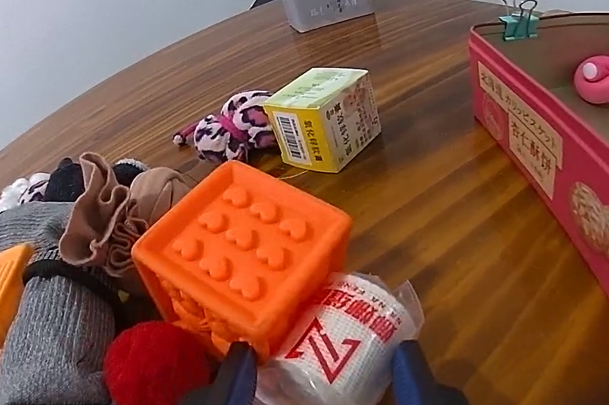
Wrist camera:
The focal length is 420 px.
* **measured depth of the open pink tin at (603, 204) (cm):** 12.7
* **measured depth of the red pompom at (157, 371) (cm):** 12.9
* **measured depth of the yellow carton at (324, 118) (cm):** 21.6
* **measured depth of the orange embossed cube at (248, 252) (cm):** 12.5
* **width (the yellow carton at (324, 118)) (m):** 0.065
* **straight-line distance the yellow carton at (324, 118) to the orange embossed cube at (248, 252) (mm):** 118
